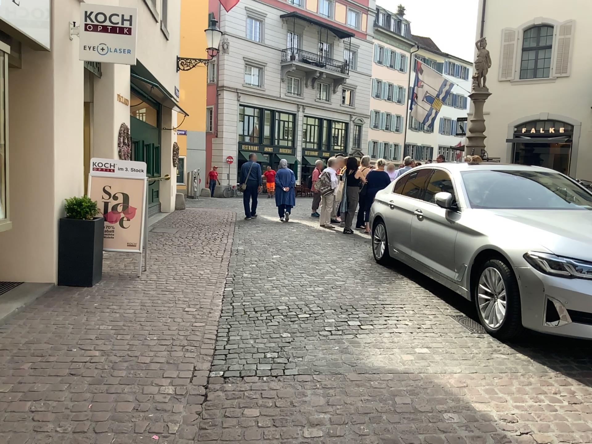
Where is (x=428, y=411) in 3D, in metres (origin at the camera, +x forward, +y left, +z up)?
(2.70, -0.75, -1.04)

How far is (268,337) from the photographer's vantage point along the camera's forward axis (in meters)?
3.82

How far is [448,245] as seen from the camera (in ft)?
15.6

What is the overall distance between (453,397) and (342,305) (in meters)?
1.89

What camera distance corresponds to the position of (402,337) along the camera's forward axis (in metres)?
3.86

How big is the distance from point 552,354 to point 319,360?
165 cm

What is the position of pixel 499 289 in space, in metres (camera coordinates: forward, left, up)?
(3.83, -1.62, -0.52)

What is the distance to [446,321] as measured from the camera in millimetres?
4273

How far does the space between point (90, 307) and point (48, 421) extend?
6.41ft

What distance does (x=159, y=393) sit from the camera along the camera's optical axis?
2881 mm

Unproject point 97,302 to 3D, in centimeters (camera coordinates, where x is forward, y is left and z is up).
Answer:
(451, 178, -74)

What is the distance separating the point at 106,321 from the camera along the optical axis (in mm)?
4020

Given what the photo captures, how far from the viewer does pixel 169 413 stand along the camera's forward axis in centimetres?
266

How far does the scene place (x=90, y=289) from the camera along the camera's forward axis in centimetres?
497

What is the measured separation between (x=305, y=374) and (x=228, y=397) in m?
0.55

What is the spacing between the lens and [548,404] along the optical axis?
2797 millimetres
